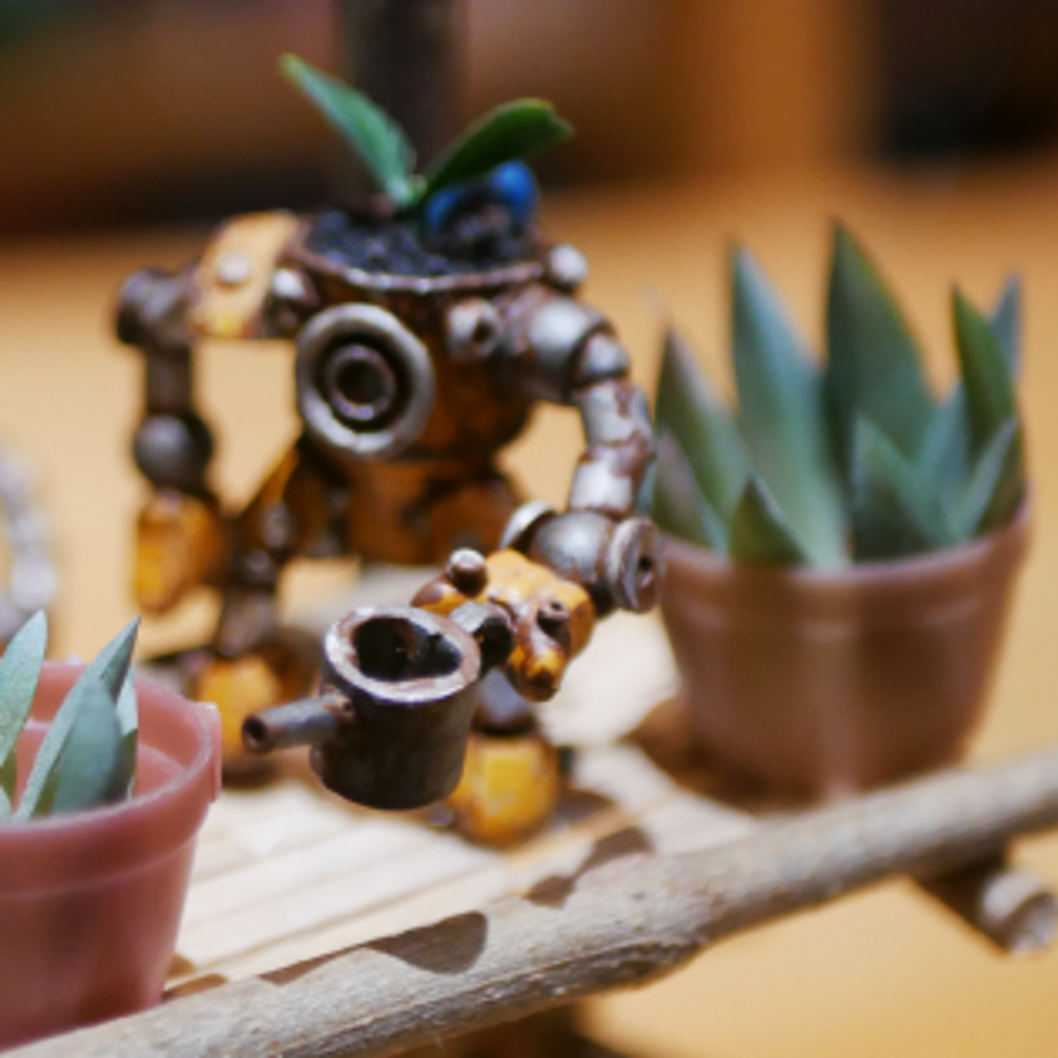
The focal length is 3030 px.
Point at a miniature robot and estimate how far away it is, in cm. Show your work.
Pixel: (401, 481)
Opposite edges: (213, 240), (555, 797)
Span in pixels = √((555 − 213)² + (797 − 240)²) = 654 px
Actual span ≈ 5.7 cm
Depth = focal length × actual span ÷ span in pixels = 3030 × 5.7 ÷ 654 = 26.4 cm
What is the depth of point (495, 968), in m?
0.23
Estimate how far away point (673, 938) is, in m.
0.24
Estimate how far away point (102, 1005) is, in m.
0.23
